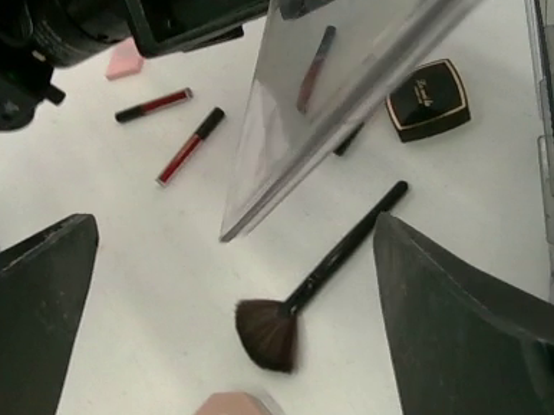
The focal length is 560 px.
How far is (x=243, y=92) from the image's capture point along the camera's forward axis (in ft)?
2.03

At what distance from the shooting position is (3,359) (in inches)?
3.87

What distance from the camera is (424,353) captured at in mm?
114

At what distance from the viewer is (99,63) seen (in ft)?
2.54

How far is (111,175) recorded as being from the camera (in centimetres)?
64.4

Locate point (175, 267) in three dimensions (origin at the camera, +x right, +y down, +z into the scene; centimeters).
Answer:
(-9.7, 5.7, 53.9)

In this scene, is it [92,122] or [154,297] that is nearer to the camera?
[154,297]

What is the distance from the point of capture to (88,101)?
739 mm

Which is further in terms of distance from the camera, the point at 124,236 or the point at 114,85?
the point at 114,85

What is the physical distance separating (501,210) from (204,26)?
12.01 inches

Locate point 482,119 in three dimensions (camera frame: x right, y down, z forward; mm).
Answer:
(174, -74, 475)

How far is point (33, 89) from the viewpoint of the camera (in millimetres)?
316

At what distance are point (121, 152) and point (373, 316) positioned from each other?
0.37 m

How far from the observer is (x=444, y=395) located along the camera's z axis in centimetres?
10.3

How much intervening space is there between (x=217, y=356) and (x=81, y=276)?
35.2 cm

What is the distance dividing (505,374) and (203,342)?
0.43 metres

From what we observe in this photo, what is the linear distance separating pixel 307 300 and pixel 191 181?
0.20m

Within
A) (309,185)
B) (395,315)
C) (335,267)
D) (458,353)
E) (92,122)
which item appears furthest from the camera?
(92,122)

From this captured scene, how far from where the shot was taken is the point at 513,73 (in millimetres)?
484

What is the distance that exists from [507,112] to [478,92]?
0.03 metres

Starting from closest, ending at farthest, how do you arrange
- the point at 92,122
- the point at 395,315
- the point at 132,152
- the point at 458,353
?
the point at 458,353, the point at 395,315, the point at 132,152, the point at 92,122

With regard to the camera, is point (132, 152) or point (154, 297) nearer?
point (154, 297)

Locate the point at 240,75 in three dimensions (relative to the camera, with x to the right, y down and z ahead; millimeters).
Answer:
(-42, -151, 632)
